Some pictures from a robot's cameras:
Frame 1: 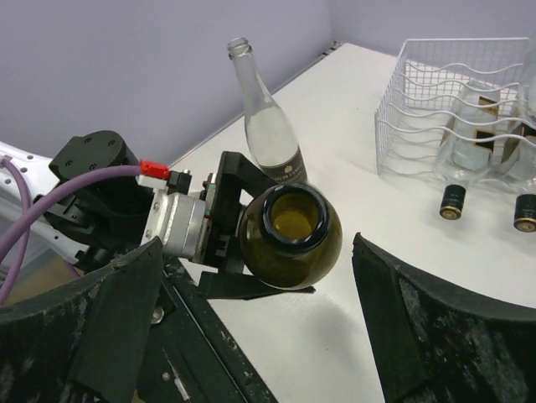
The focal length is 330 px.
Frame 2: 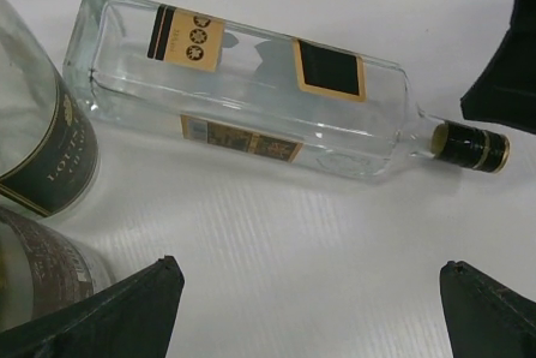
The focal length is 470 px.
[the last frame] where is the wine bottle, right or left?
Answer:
Left.
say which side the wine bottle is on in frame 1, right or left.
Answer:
Right.
